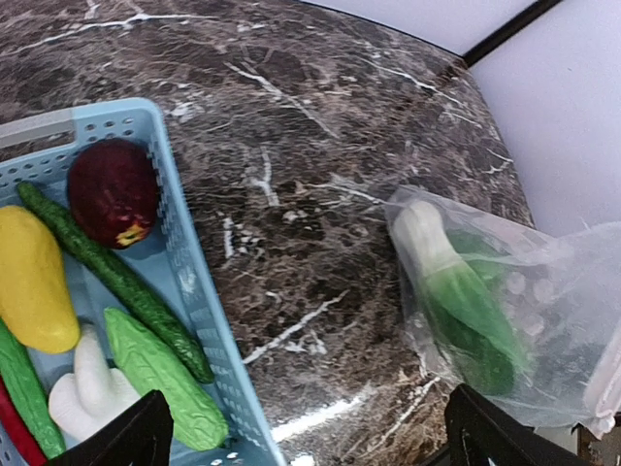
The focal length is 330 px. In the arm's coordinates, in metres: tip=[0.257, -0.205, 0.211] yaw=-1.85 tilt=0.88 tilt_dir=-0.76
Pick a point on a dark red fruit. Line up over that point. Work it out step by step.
Dark red fruit: at (113, 191)
Spot straight below the gripper: (201, 370)
Error right in the image ≈ -0.079 m
Error up in the image ≈ 0.114 m
Image right, in the arm's axes = (cos(yaw), sin(yaw)) = (cos(-1.85), sin(-1.85)) = (-0.276, -0.961)
Image up, in the arm's axes = (-sin(yaw), cos(yaw)) = (0.961, -0.276)
Move = error right × image right + error up × image up = -0.079 × (-0.276, -0.961) + 0.114 × (0.961, -0.276) = (0.131, 0.044) m
Target = tip + move = (0.257, -0.205) + (0.131, 0.044) = (0.388, -0.161) m
Length of the move = √(0.131² + 0.044²) = 0.138 m
Lined up to begin with (within 0.02 m)? 0.138 ≥ 0.02, so no
